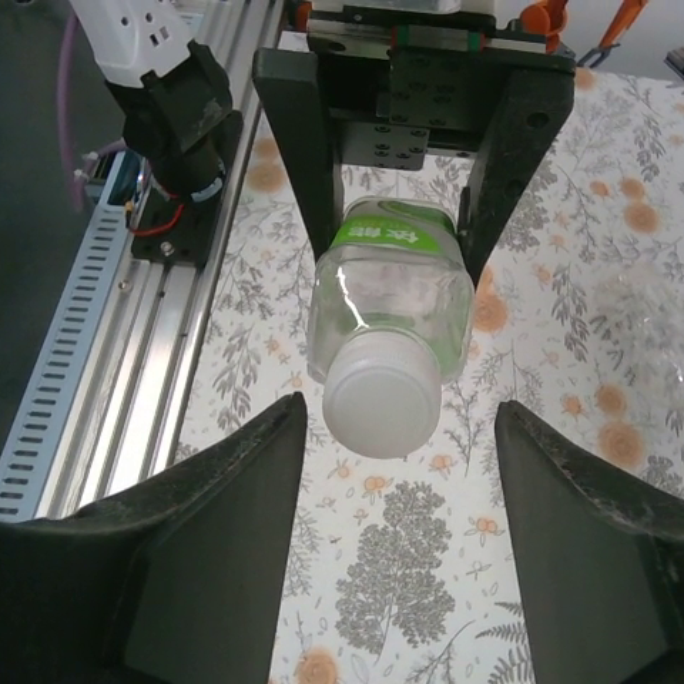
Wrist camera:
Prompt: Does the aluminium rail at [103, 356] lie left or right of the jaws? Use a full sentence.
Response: To grasp the aluminium rail at [103, 356], the jaws have to slide left.

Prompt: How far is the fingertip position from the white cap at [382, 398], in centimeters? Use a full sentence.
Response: The distance separating the white cap at [382, 398] from the fingertips is 0.6 cm.

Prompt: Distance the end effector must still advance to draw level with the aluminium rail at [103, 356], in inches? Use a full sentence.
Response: The along-axis distance from the fingertips to the aluminium rail at [103, 356] works out to 8.7 in.

